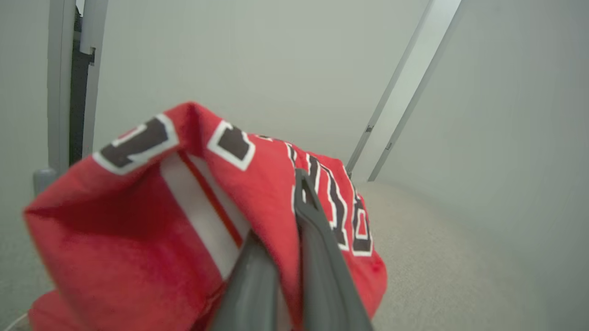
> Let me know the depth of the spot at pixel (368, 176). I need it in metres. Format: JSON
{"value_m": 1.265}
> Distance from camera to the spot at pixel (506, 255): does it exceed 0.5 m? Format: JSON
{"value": true}
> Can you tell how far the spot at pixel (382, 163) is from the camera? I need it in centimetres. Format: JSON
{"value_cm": 120.7}
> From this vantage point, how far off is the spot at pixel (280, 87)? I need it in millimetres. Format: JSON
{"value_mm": 705}
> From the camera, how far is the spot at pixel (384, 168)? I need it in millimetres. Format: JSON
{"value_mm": 1199}
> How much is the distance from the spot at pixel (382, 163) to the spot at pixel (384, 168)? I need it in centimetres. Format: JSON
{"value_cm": 2.6}
